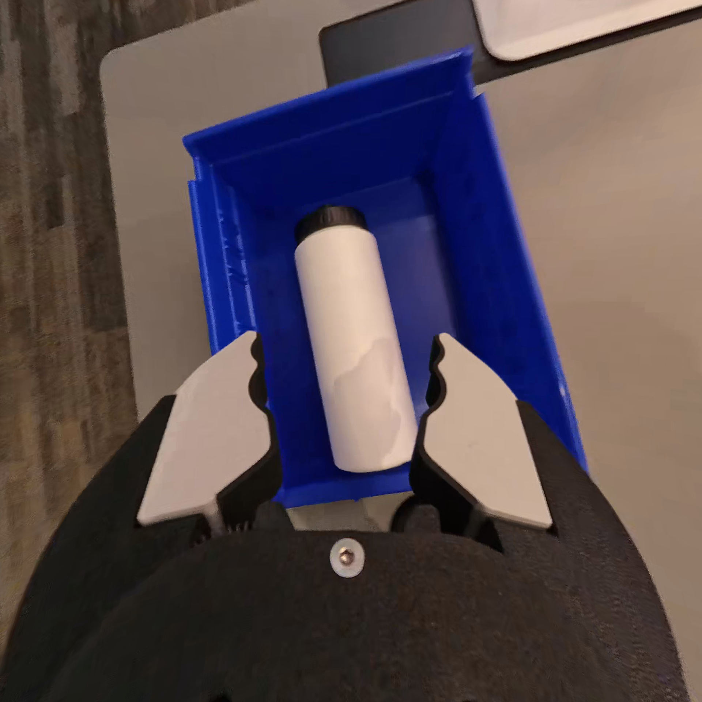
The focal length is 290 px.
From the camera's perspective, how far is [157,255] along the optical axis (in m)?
0.332

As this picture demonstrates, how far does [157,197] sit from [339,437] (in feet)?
1.122

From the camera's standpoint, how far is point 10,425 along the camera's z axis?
3.980 ft

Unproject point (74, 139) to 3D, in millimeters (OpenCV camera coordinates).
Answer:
(-1206, -923, 1283)

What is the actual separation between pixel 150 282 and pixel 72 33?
1981 millimetres

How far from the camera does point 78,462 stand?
1153 millimetres

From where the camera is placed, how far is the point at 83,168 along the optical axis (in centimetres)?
126.3

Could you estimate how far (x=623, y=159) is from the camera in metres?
0.271

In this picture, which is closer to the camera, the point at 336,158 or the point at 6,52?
the point at 336,158

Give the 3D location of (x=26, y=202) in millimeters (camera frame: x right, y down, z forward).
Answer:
(-1424, -651, 1294)

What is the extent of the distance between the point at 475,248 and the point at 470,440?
20.5 centimetres

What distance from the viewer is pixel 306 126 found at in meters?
0.225

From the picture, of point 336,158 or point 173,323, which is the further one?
point 173,323

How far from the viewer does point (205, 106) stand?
33.8cm

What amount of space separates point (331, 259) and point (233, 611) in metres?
0.213

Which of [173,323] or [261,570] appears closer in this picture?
[261,570]

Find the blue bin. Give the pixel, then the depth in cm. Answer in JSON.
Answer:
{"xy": [490, 236], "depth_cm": 21.2}

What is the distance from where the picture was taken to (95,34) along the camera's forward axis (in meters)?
1.311
